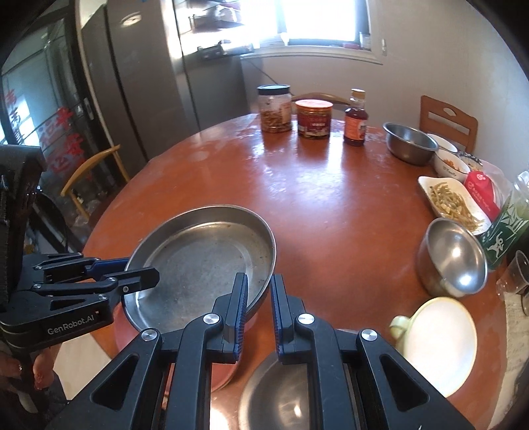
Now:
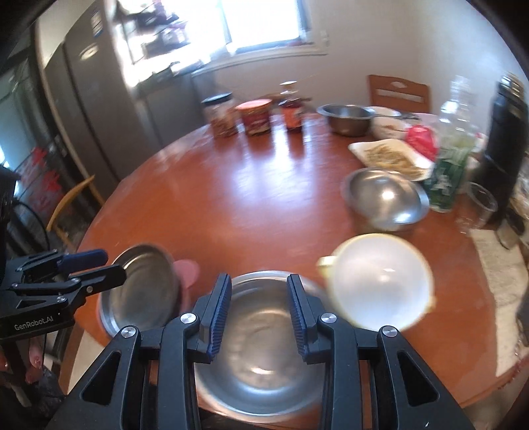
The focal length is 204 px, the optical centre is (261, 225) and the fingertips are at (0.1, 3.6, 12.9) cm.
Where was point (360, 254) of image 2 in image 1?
[431, 319]
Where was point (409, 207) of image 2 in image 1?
[472, 270]
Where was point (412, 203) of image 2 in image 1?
[475, 266]
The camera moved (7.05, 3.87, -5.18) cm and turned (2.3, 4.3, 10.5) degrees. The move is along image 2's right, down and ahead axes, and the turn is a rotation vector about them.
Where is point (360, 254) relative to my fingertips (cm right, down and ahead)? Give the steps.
Match in image 1: (431, 319)
Lens distortion: too large to triangulate
Depth ≈ 19.8 cm
Right of the camera ≈ 10.6 cm
Down from the camera ≈ 3.1 cm
Offset = (right, down, depth) - fingertips = (10.6, 3.1, 19.8) - (0.1, 3.6, 12.9) = (10.5, -0.5, 6.9) cm
Would closing now pinch that exact spot? no
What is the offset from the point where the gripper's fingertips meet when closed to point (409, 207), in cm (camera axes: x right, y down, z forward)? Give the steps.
Match in image 1: (472, 270)
Lens distortion: too large to triangulate
Depth ≈ 22.1 cm
Right of the camera ≈ 20.1 cm
Down from the camera ≈ -2.5 cm
Offset = (right, down, depth) - fingertips = (20.1, -2.5, 22.1) - (0.1, 3.6, 12.9) = (20.0, -6.1, 9.2) cm
Would closing now pinch that exact spot? no
